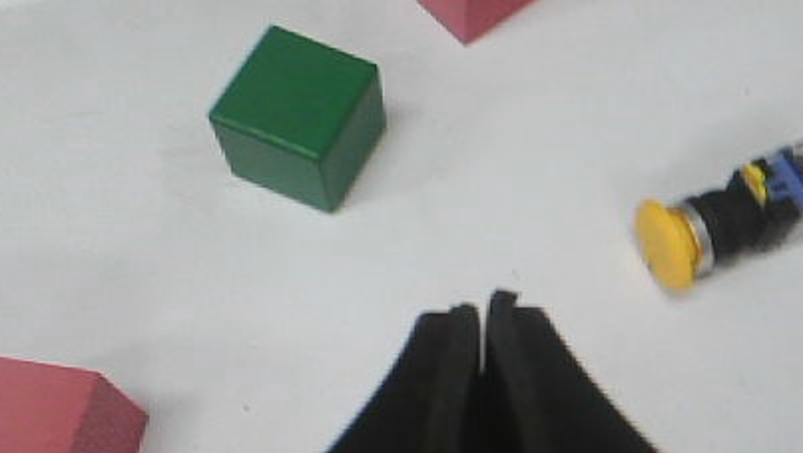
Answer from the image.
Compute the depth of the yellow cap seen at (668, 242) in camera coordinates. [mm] 361 mm
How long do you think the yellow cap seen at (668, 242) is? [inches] 1.4 in
